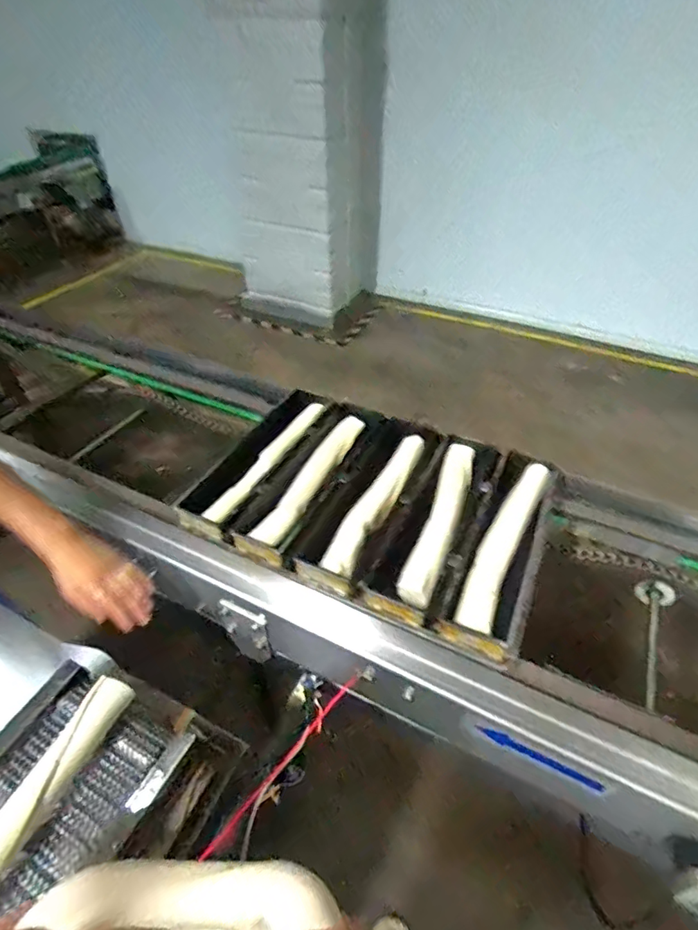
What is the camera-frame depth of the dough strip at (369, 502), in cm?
81.7
